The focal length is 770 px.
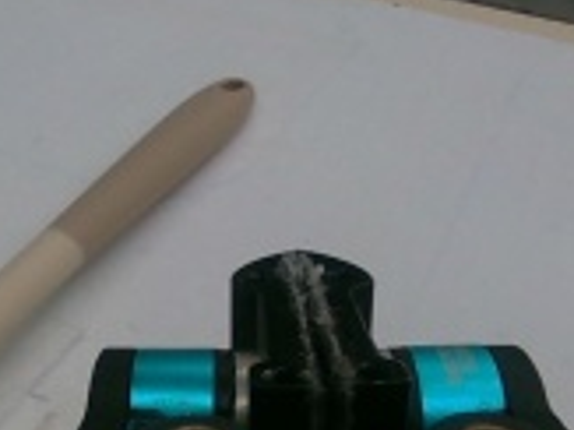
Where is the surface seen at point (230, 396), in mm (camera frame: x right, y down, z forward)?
(-6, 19, 80)

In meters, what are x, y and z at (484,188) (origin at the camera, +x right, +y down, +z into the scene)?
(0.067, -0.008, 0.271)

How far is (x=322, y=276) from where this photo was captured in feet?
0.31

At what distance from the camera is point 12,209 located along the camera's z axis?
0.24 meters

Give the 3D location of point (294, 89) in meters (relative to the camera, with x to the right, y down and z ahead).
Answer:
(0.002, -0.050, 0.320)

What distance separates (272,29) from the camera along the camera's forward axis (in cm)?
36.5

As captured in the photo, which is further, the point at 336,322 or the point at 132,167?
the point at 132,167

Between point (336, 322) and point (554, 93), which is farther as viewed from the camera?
point (554, 93)

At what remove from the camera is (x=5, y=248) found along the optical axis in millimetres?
226

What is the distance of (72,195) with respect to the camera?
0.25 metres

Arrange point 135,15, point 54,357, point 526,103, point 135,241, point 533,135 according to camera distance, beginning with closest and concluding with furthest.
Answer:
point 54,357
point 135,241
point 533,135
point 526,103
point 135,15

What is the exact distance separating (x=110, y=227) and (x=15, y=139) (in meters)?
0.08

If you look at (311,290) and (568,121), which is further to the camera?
(568,121)

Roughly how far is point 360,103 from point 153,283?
0.433 feet

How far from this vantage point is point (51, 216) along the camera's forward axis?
24.0cm

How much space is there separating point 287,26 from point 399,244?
163 millimetres

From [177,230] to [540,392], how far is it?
0.17 metres

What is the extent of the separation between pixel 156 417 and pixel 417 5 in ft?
1.20

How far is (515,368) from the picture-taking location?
0.275 ft

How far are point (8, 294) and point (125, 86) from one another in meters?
0.14

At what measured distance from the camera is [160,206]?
24.9cm

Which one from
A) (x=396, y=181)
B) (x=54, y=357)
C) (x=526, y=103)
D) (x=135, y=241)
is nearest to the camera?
(x=54, y=357)

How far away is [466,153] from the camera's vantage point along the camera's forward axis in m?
0.29
